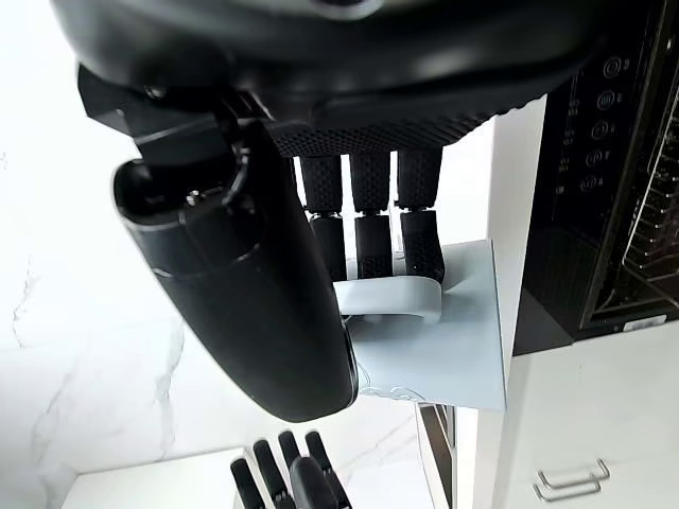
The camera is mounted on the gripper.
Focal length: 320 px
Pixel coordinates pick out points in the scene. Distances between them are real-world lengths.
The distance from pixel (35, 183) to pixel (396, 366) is 89 cm.
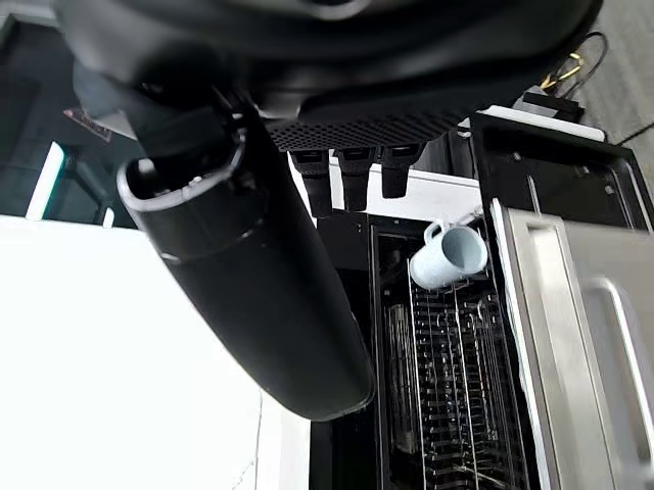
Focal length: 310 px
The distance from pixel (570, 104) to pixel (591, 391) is 86 cm.
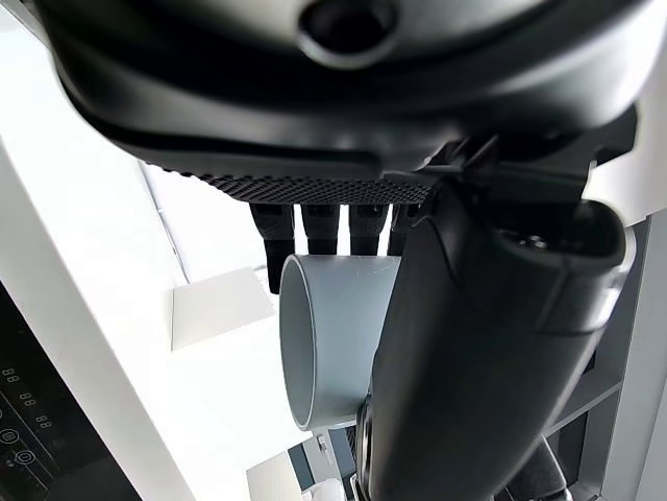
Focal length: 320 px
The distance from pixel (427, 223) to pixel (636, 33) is 4 cm.
